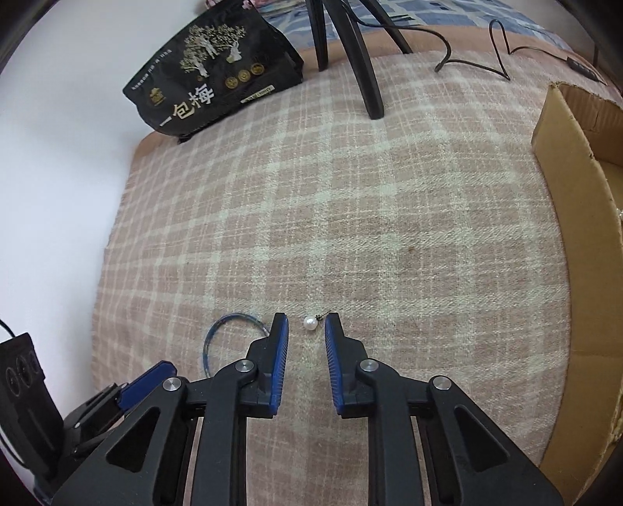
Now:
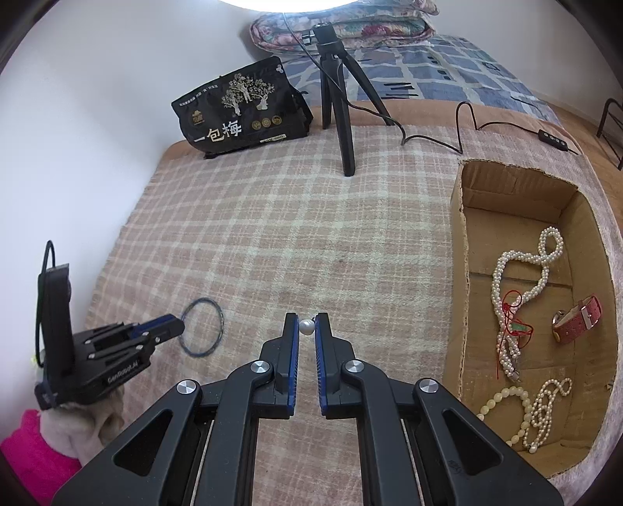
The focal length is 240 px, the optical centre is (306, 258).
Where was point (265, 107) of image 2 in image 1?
[238, 57]
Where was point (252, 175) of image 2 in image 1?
[239, 145]
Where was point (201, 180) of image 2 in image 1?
[177, 169]
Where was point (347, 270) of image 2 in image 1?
[423, 264]
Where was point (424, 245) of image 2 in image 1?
[521, 207]
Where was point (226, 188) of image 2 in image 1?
[208, 171]
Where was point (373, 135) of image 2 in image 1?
[393, 65]
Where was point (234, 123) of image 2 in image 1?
[203, 88]
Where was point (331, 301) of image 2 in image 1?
[410, 321]
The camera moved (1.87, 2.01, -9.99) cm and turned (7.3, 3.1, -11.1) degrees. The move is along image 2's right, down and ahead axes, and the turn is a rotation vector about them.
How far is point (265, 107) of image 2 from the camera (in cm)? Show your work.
Same point in image 1: (238, 57)
Lens distortion: too large to triangulate
Depth ≈ 32.2 cm
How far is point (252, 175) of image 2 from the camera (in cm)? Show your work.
Same point in image 1: (239, 145)
Lens distortion: too large to triangulate
Depth ≈ 34.9 cm
